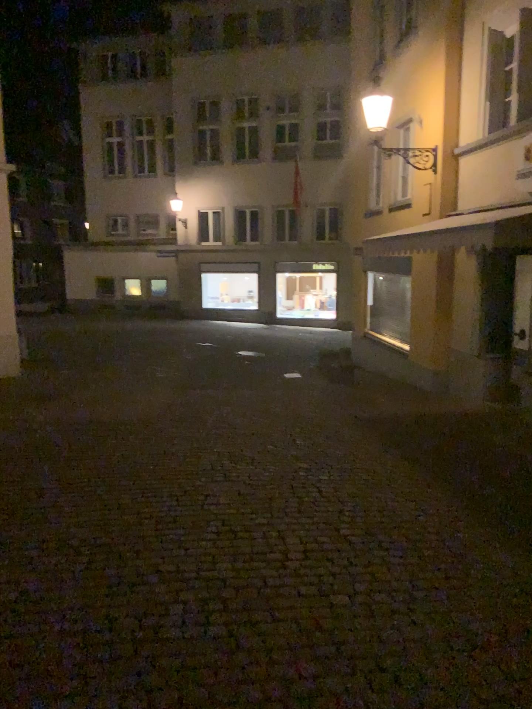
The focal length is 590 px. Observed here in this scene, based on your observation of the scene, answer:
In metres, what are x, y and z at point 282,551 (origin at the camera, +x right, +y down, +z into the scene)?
(0.11, 1.21, 3.49)

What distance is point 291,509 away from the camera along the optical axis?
418cm

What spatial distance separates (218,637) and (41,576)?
110 centimetres

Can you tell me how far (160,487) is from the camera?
178 inches

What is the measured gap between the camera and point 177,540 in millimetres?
3586

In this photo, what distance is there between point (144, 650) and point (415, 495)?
2.70 m

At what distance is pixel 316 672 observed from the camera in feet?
7.78

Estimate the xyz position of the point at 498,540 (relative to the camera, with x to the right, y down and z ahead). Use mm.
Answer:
(1507, 1246, 3793)

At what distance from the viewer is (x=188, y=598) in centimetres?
289

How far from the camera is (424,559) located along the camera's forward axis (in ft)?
11.3

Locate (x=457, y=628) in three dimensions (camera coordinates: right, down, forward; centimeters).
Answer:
(89, 131, 273)

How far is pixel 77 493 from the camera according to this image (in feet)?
14.3

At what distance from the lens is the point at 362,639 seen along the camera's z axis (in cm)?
261

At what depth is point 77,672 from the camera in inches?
91.9
